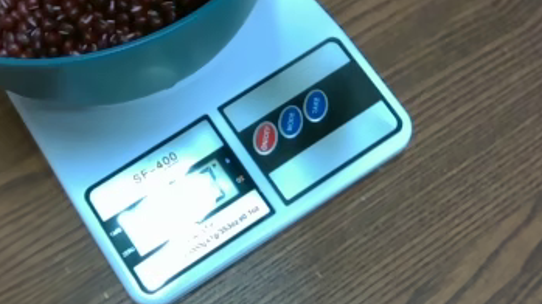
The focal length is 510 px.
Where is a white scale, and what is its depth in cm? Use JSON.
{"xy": [199, 165], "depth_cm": 23.0}
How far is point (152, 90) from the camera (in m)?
0.200
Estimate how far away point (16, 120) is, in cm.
26.5
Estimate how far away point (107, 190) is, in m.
0.230
